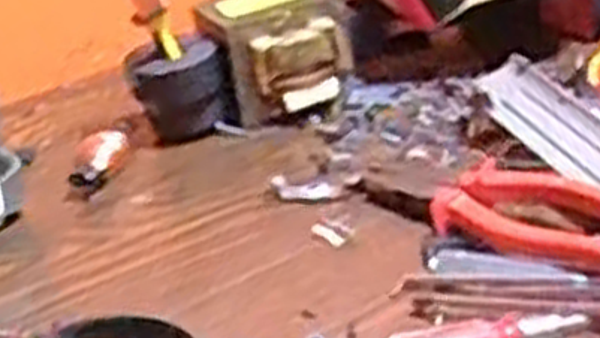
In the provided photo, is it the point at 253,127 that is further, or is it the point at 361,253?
the point at 253,127

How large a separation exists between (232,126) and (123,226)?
128 millimetres

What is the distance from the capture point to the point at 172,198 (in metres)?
0.718

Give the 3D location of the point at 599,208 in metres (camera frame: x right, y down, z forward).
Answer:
(0.152, 0.020, 0.592)

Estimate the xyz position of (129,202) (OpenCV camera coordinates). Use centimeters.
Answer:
(-10.6, 2.1, 72.0)

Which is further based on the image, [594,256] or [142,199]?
[142,199]

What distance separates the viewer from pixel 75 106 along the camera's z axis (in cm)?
85.1

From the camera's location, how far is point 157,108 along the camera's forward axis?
781 millimetres

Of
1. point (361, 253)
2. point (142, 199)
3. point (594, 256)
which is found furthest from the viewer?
point (142, 199)

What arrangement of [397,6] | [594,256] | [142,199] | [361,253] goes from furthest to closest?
[397,6] → [142,199] → [361,253] → [594,256]

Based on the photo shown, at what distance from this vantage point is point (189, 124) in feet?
2.561

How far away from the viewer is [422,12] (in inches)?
30.87

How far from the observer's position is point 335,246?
0.642 m

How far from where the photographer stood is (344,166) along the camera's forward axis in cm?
71.2

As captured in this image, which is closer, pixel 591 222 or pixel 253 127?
pixel 591 222

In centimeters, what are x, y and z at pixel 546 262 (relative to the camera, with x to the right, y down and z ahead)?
(12.3, 4.7, 57.8)

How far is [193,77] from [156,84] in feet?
0.083

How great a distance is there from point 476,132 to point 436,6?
4.69 inches

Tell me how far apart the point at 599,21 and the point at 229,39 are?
10.46 inches

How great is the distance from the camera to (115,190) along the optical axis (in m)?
0.735

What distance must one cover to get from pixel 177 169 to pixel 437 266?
0.727ft

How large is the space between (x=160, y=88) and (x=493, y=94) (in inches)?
8.51

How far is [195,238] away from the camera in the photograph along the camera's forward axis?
0.669m
